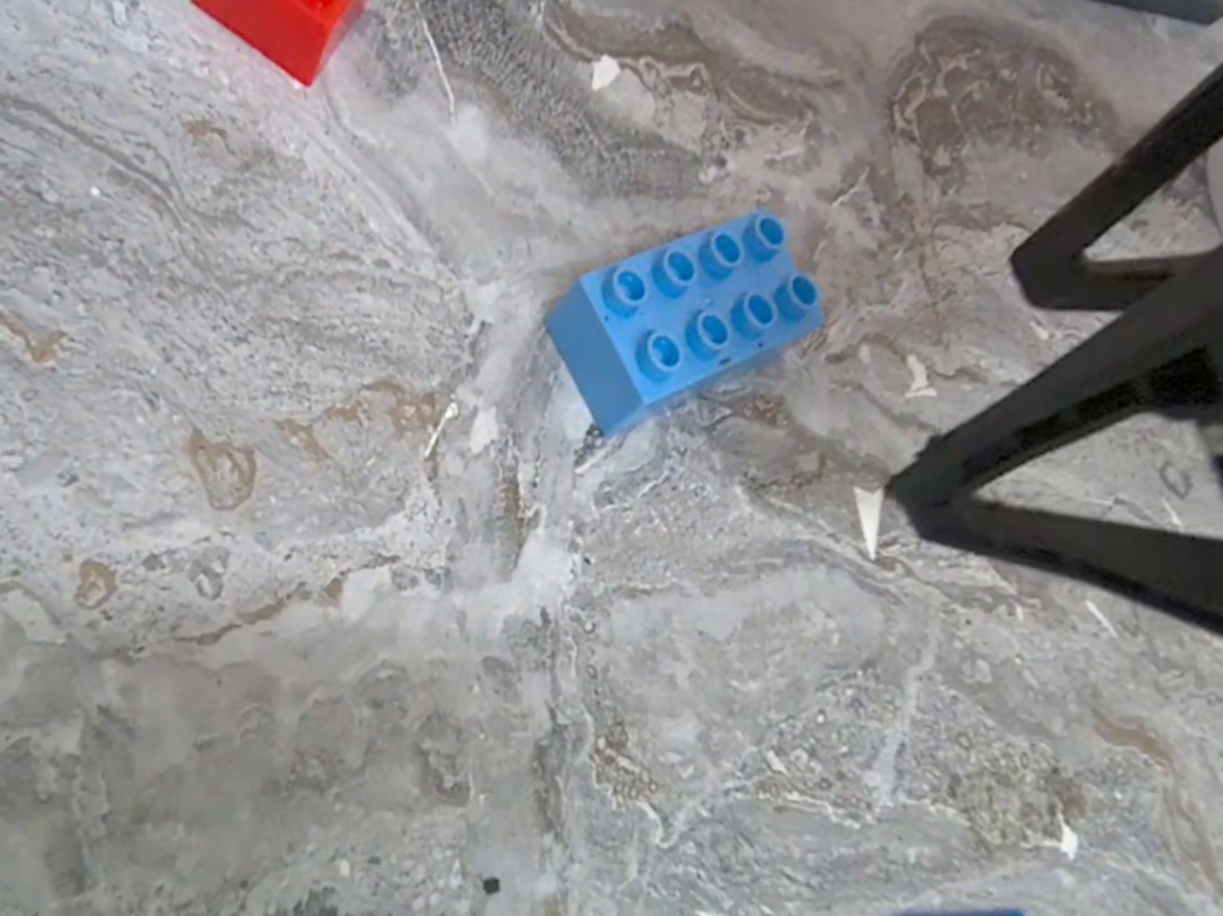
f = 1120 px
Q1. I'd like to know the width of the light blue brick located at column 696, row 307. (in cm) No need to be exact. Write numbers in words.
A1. Three centimetres

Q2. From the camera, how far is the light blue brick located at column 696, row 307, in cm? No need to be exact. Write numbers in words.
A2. Twenty-six centimetres

